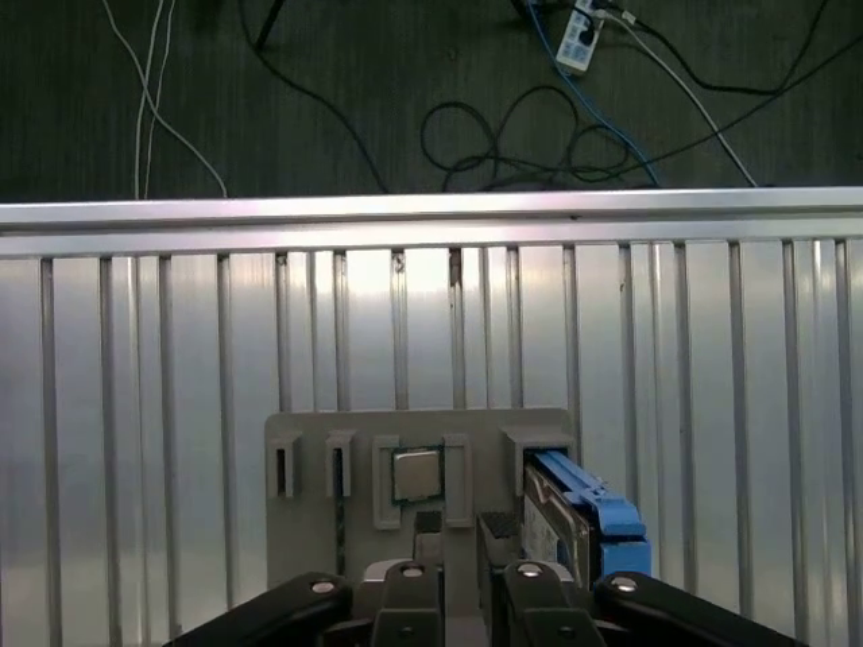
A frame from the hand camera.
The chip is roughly 34 mm across.
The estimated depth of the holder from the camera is 360 mm.
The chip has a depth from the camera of 352 mm.
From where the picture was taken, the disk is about 222 mm away.
